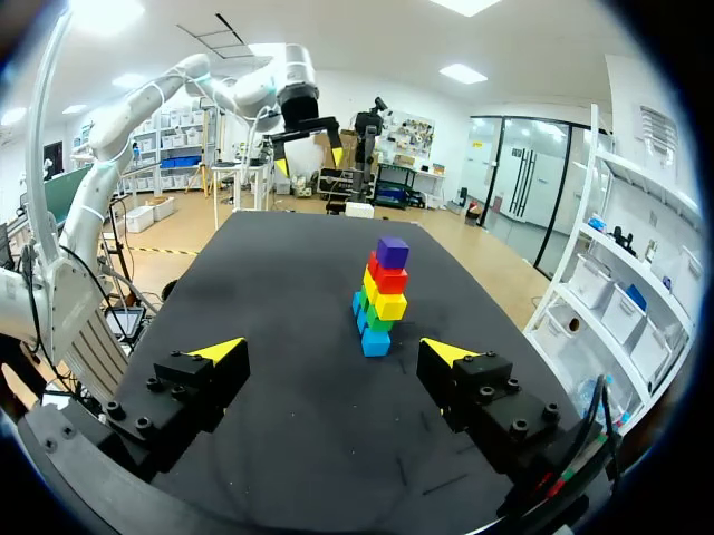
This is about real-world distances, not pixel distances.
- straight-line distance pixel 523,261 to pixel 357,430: 12.5 feet
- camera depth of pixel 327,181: 12.2 feet
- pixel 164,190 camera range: 11.7 feet
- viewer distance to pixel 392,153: 13.4 feet
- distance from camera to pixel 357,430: 0.7 feet
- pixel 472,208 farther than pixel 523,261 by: 3.7 feet
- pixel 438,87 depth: 11.1 feet
